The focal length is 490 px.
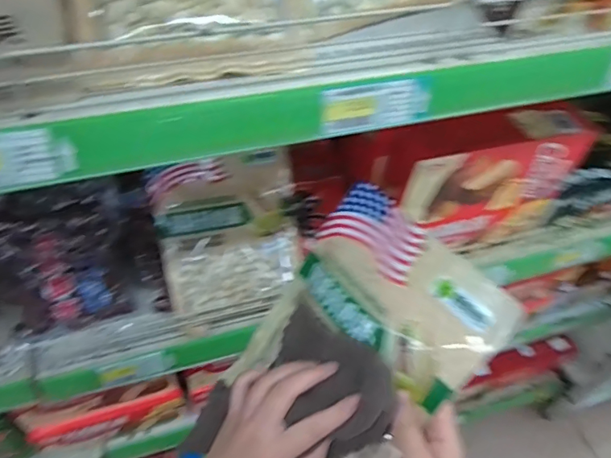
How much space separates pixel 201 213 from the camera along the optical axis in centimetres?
60.8

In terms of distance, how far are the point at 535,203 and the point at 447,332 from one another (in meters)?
0.40

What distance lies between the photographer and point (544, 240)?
0.76 m

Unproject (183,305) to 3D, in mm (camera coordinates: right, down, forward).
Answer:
(-157, 98, 623)

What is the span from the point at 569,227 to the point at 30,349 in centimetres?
76.8

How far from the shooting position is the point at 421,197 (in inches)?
23.09

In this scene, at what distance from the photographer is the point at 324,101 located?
37.7 cm

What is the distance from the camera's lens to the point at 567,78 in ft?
1.48

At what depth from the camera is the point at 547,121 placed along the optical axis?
60.6cm

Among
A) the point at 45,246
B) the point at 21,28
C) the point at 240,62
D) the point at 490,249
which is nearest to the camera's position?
the point at 21,28

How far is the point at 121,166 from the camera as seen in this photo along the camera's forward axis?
0.35 m

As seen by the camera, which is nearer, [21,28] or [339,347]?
[21,28]

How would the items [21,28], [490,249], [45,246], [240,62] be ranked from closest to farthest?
[21,28]
[240,62]
[45,246]
[490,249]

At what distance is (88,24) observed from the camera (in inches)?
13.96

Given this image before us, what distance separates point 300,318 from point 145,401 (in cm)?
51.1

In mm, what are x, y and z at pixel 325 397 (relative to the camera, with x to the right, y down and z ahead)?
(16, 136, 400)

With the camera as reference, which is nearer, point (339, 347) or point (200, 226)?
point (339, 347)

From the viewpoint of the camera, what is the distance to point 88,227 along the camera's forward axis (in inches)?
22.91

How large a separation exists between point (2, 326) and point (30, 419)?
24.0 centimetres

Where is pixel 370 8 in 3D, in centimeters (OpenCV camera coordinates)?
(5.4, -18.5, 41.2)

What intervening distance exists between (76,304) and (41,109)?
0.34 metres

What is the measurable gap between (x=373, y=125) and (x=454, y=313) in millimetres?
161

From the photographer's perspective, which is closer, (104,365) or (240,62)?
(240,62)
